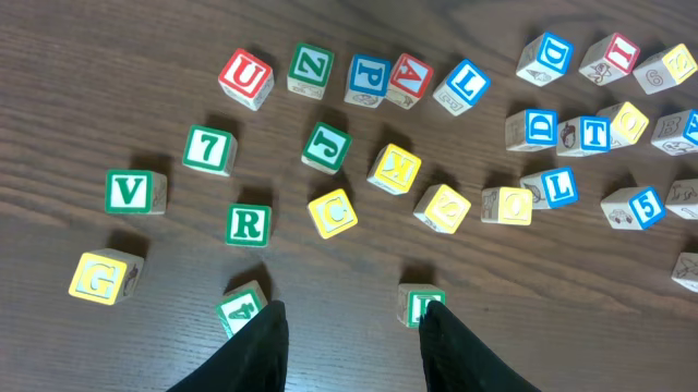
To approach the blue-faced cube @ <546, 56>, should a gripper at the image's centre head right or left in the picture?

Right.

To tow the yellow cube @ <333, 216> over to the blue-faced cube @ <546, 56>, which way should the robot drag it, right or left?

Right.

